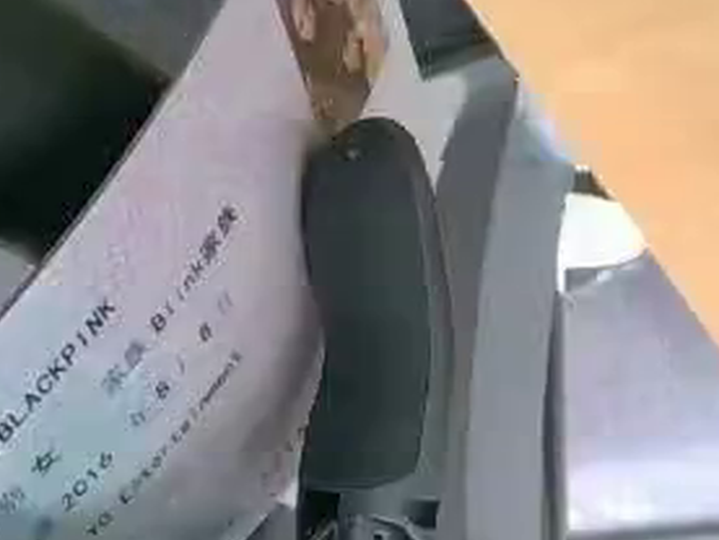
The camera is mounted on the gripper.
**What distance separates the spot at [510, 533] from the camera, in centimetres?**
129.2 cm

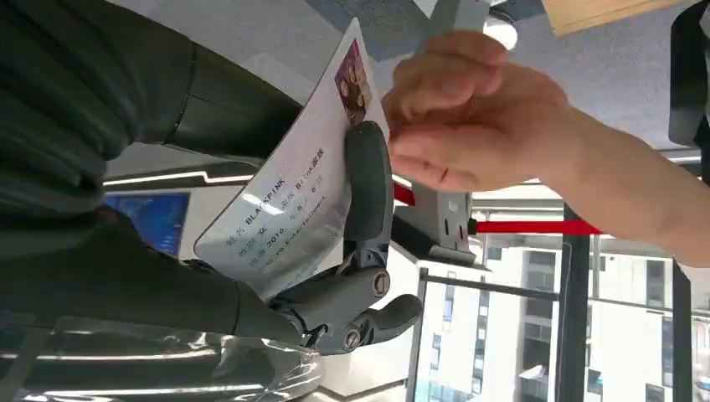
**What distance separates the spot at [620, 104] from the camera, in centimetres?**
201.5 cm

